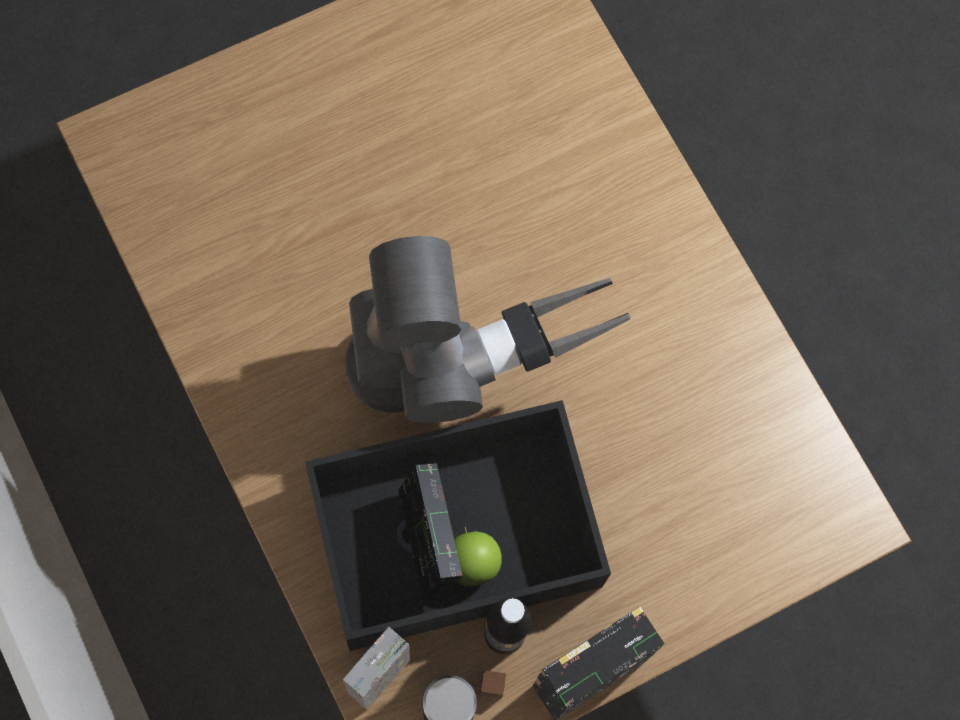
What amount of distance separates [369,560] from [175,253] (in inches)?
22.41

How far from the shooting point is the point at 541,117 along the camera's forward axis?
2652 millimetres

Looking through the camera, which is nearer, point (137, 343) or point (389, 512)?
point (389, 512)

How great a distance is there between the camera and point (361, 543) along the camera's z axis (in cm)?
243.7

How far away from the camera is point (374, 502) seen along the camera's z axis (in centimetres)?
245.6

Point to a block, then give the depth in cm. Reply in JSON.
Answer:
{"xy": [492, 684], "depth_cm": 234.6}

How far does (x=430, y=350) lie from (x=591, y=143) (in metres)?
0.58

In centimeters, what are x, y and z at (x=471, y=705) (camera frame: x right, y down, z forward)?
(-1.2, 47.3, 226.8)

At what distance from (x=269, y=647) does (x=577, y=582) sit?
37.56 inches

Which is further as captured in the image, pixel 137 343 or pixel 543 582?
pixel 137 343

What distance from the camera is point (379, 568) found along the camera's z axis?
242.7 cm

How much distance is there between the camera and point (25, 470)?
2984 millimetres

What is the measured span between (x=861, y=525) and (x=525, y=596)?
536 millimetres

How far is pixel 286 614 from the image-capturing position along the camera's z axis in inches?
121.94

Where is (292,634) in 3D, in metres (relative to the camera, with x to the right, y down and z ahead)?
(-0.349, 0.512, 3.087)

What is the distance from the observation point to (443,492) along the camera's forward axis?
2.46 m

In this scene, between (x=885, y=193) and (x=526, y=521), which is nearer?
(x=526, y=521)

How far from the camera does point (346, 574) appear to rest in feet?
7.95
